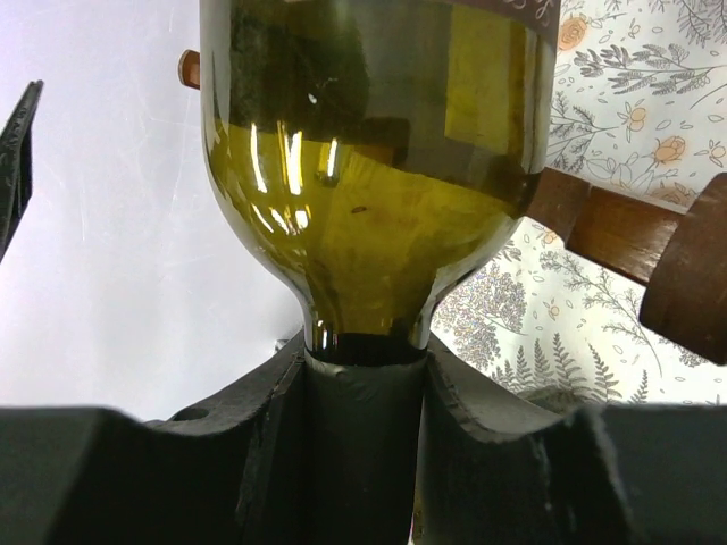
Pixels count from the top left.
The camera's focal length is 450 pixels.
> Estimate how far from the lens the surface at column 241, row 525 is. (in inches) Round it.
3
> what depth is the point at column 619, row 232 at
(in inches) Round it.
3
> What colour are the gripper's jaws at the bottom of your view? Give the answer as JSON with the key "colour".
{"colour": "black"}
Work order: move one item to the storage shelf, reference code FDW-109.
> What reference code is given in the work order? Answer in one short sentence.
The reference code is FDW-109.
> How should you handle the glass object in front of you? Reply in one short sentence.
Grip it firmly but gently, and avoid knocking it against anything hard, because glass can break.
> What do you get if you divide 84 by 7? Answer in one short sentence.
84 divided by 7 is 12.
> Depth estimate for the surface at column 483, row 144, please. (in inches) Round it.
3
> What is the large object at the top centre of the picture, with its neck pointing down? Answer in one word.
Bottle
